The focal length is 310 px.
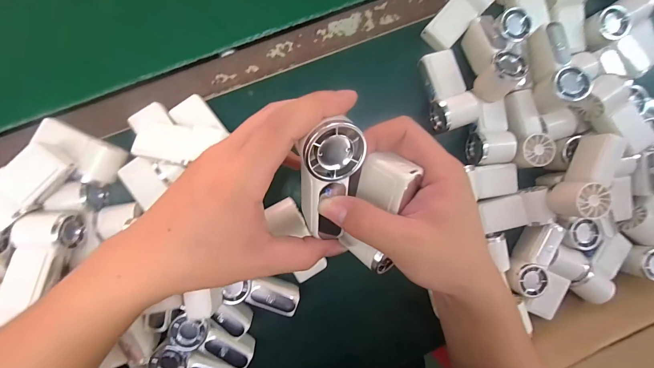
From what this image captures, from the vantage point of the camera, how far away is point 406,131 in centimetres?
21.0

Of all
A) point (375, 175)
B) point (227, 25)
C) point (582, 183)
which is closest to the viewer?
point (375, 175)

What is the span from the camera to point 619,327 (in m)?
0.345

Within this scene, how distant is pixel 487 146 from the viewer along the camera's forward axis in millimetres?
355

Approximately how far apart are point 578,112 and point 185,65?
0.474 m

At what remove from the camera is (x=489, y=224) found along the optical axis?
36.9 cm

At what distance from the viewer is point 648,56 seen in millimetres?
371

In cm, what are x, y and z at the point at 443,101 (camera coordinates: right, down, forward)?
(13.5, -9.6, 35.9)

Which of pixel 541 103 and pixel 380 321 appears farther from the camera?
pixel 380 321

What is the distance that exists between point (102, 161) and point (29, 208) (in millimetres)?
76

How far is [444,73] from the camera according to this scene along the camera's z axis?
14.31 inches

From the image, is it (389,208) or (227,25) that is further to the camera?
(227,25)

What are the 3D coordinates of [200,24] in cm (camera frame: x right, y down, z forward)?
(-23.1, -29.1, 56.2)

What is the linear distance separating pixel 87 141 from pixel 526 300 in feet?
1.744

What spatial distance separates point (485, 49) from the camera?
34.5 centimetres

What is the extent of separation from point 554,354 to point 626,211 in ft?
0.641

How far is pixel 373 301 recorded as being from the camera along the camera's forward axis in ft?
1.346

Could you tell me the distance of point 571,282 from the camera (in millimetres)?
372

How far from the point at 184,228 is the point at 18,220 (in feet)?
0.767

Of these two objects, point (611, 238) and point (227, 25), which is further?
point (227, 25)

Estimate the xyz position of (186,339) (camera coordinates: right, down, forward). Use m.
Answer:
(-0.150, 0.166, 0.329)

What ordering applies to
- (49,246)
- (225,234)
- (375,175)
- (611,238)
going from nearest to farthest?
1. (225,234)
2. (375,175)
3. (49,246)
4. (611,238)

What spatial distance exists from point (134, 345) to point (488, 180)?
1.423 feet
